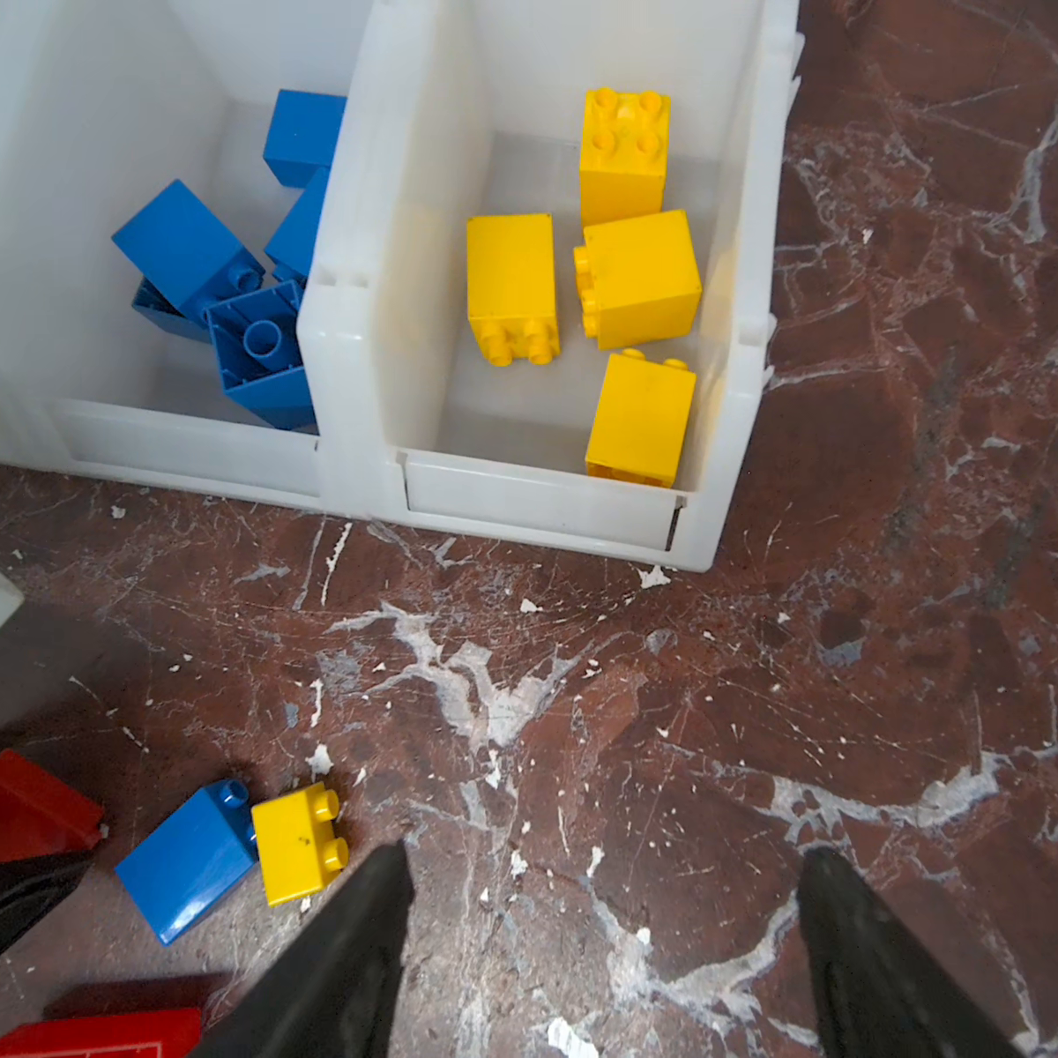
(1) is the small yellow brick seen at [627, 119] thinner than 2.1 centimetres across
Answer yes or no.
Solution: No.
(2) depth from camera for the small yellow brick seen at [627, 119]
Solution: 21.9 centimetres.
